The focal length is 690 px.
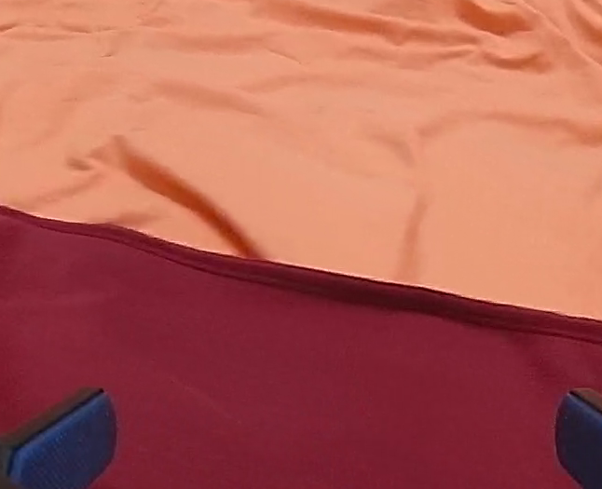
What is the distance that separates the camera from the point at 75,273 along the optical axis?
1.007 feet

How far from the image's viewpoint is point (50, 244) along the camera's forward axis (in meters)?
0.325

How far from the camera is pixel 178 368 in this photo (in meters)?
0.259

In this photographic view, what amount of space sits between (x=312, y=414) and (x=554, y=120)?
465 mm

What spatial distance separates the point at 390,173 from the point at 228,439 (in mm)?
284

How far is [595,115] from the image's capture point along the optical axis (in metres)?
0.641

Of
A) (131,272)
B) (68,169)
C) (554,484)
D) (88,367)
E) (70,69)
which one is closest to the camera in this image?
(554,484)

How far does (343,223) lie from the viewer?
0.398 metres

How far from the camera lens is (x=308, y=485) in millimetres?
213

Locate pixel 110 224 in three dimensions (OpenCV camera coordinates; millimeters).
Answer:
(-96, -10, 340)

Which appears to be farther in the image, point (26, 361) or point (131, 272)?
point (131, 272)

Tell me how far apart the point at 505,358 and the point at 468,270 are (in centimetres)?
10.0

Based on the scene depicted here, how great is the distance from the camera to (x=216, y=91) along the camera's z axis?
1.783 ft

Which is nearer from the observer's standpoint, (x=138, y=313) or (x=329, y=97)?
(x=138, y=313)

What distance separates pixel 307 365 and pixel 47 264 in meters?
0.134

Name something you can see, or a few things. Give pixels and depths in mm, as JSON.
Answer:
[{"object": "maroon garment", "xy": [181, 374], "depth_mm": 255}, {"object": "orange bedspread", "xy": [330, 104], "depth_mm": 578}]

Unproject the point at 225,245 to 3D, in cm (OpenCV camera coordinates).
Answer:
(-4.0, 0.1, 36.8)

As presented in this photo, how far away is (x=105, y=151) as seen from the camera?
1.469ft
